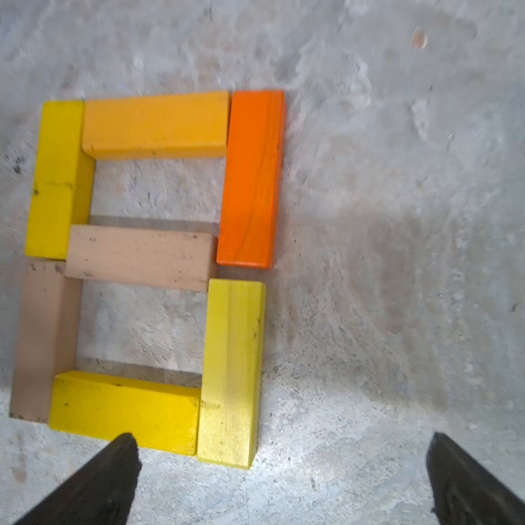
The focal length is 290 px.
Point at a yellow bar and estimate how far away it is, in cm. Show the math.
Position in the image: (230, 390)
Opposite edges: (203, 372), (260, 375)
Size in the image = sqrt((260 - 203)**2 + (375 - 372)**2) = 57 px
Actual size ~ 3.1 cm
Distance = focal length * actual size / size in the image = 290 * 3.1 / 57 = 15.8 cm
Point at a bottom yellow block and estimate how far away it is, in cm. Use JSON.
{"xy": [102, 407], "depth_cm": 16.8}
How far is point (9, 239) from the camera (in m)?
0.20
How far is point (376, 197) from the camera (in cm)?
16.5
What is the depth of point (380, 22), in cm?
17.0
